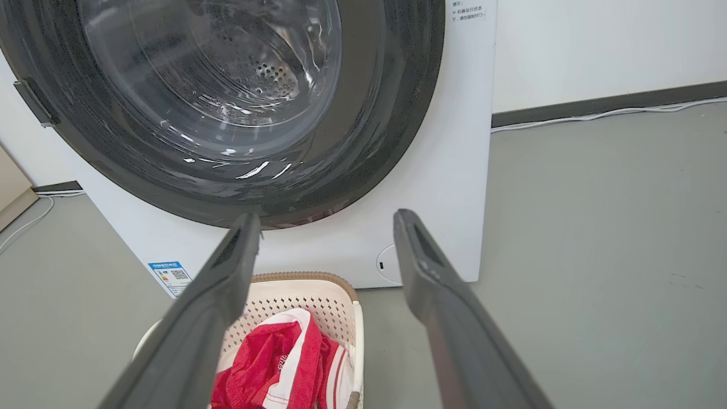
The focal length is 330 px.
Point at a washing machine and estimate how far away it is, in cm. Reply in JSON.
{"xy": [250, 56], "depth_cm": 41.0}
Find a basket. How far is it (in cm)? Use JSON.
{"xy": [320, 292], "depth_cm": 48.1}
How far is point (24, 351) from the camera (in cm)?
69.0
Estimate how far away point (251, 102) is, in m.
0.439
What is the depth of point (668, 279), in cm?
48.5
